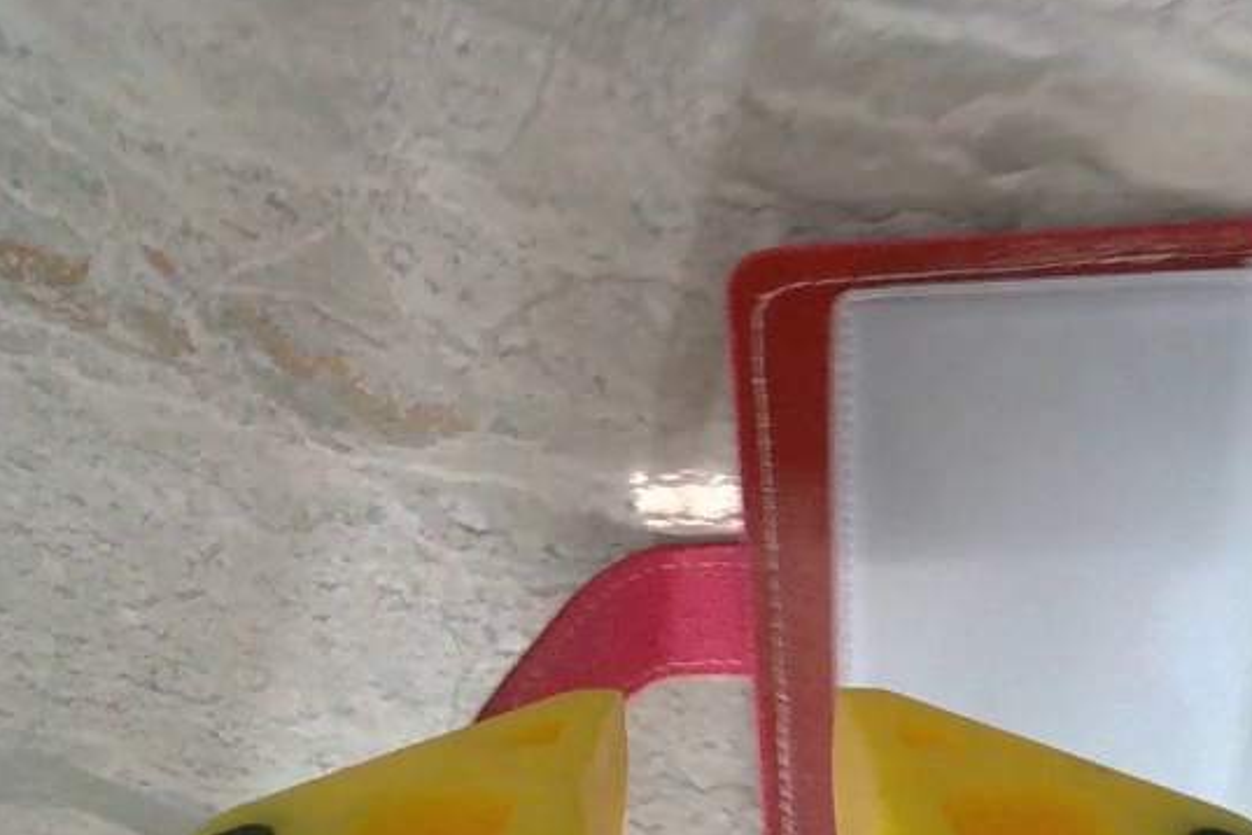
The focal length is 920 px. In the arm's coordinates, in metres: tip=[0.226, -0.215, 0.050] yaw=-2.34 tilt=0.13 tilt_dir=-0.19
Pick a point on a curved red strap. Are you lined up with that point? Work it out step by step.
Curved red strap: pixel (632, 628)
Where the gripper would land: (744, 594)
Offset right in the picture ≈ -0.016 m
Offset up in the picture ≈ -0.008 m
Picture right, in the arm's axes = (cos(yaw), sin(yaw)) = (cos(-2.34), sin(-2.34)) = (-0.696, -0.718)
Picture up, in the arm's axes = (-sin(yaw), cos(yaw)) = (0.718, -0.696)
Move = offset right * picture right + offset up * picture up = -0.016 * (-0.696, -0.718) + (-0.008) * (0.718, -0.696) = (0.005, 0.017) m
Target = tip + move = (0.226, -0.215) + (0.005, 0.017) = (0.231, -0.198) m
Distance to move = sqrt(0.005^2 + 0.017^2) = 0.018 m
Lined up (within 0.02 m)? 0.018 < 0.02, so yes
